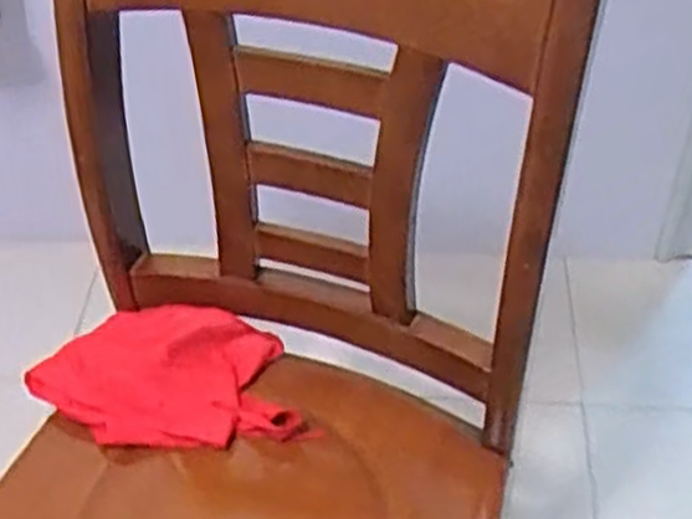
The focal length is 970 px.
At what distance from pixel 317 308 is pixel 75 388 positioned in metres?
0.250

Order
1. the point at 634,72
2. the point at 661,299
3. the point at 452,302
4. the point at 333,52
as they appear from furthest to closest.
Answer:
the point at 661,299, the point at 634,72, the point at 452,302, the point at 333,52

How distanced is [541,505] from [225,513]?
584mm

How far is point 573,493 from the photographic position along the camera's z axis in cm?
134.1

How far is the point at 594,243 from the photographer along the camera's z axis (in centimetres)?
153.6

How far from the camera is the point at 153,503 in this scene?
86.9 cm

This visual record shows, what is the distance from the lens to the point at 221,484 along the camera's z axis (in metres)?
0.888

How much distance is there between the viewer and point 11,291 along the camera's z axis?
181.1 centimetres

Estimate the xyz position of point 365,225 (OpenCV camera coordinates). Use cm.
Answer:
(1.6, -2.8, 79.3)

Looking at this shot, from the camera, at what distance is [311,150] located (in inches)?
30.19

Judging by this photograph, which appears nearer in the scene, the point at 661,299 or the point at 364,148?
the point at 364,148

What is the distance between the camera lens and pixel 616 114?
1397 millimetres

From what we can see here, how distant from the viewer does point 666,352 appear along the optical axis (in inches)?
56.97

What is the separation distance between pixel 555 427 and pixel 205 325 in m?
0.679

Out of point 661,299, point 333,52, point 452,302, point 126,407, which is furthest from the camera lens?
point 661,299

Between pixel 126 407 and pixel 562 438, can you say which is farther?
pixel 562 438

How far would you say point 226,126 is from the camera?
31.50 inches

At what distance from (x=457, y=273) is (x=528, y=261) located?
1.539 feet

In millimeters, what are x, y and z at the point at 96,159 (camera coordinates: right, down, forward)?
(-221, -88, 847)

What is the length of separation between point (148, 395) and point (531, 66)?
0.484 metres

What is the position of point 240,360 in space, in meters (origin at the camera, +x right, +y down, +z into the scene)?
(-0.100, 0.096, 0.911)

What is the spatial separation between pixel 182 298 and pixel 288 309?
10.4 cm

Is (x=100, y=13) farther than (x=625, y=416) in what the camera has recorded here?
No
